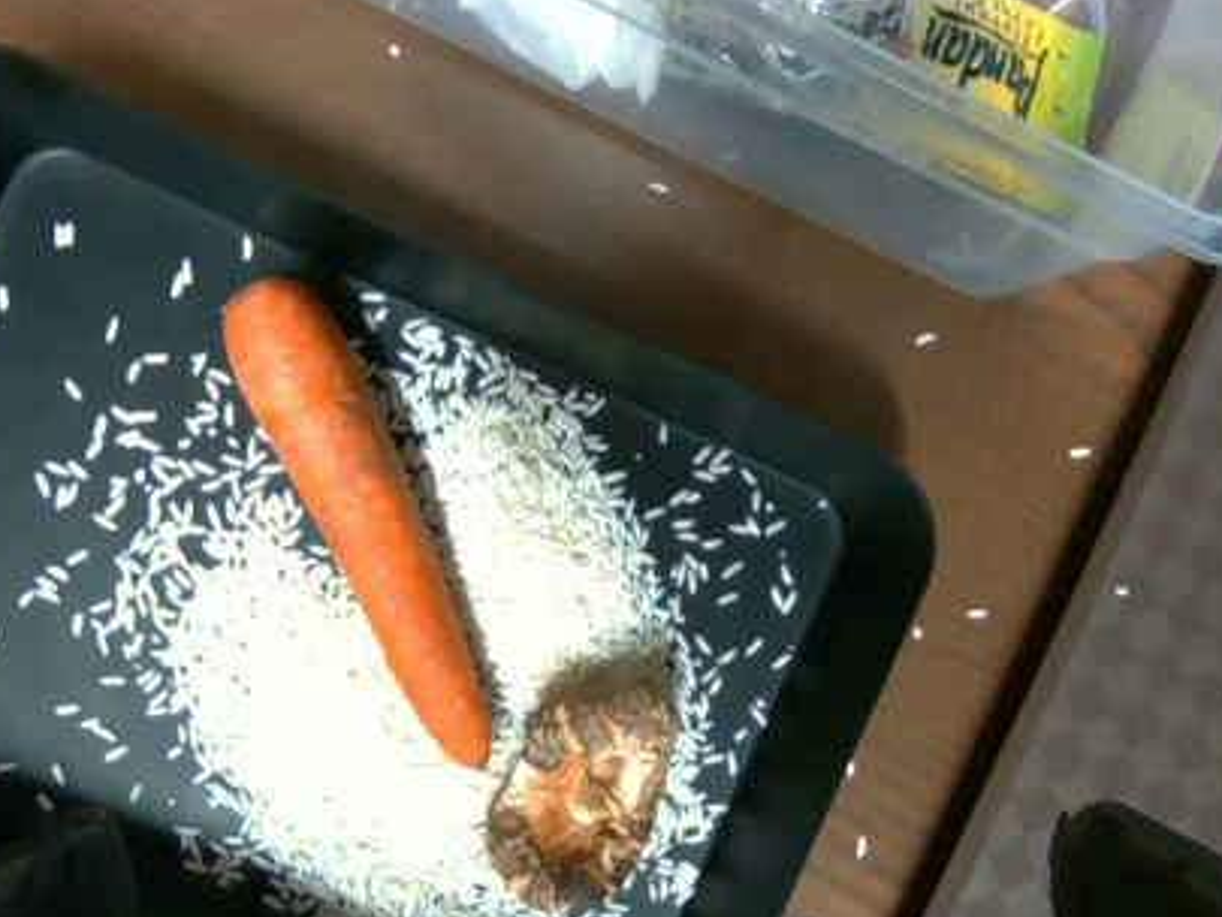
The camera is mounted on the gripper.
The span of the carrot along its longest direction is 0.13 metres.
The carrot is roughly 0.02 metres across.
